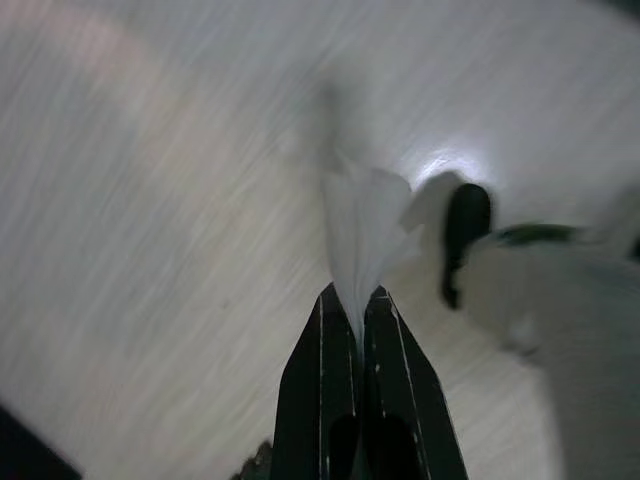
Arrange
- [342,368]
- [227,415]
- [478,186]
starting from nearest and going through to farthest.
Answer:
[342,368], [478,186], [227,415]

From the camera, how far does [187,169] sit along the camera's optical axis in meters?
0.65

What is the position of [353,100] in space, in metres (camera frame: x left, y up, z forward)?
(-0.044, 0.198, 0.591)

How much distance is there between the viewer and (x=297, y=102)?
613 millimetres

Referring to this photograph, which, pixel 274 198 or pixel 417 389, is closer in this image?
pixel 417 389

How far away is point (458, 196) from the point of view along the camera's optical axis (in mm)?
568

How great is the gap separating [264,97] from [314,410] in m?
0.60

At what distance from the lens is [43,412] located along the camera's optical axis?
852 millimetres

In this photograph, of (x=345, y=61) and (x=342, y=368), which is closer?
(x=342, y=368)

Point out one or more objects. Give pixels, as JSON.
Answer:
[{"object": "crumpled white paper scrap", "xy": [365, 235]}]

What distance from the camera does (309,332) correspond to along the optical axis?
0.08m

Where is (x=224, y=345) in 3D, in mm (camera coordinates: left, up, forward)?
(172, -189, 712)

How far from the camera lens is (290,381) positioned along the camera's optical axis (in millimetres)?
73

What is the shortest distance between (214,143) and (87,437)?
67.5 centimetres

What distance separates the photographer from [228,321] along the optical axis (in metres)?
0.70

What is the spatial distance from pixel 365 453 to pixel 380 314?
0.03 m

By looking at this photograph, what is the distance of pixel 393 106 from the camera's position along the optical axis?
57.8 centimetres

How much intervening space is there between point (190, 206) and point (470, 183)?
43.3 cm
